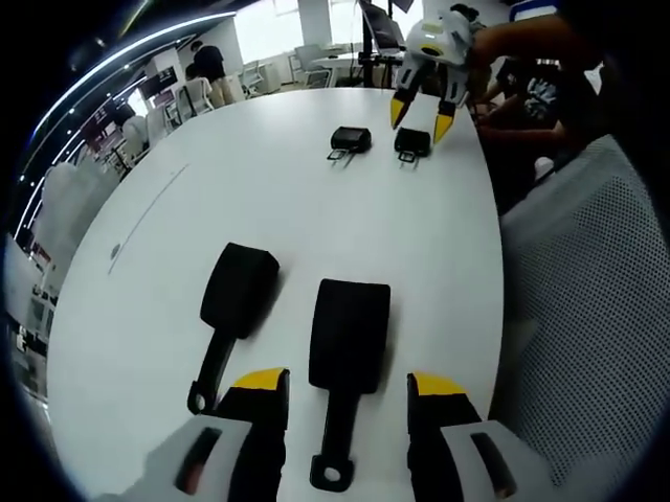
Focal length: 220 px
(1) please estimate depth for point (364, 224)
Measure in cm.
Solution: About 21.3 centimeters
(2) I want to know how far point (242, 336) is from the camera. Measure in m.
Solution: About 0.155 meters
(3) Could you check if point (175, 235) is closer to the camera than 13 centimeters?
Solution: No
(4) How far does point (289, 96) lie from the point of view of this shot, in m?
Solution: About 0.501 meters
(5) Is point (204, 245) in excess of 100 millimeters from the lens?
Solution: Yes
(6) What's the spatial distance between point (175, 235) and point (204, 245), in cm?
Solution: About 7.4 centimeters
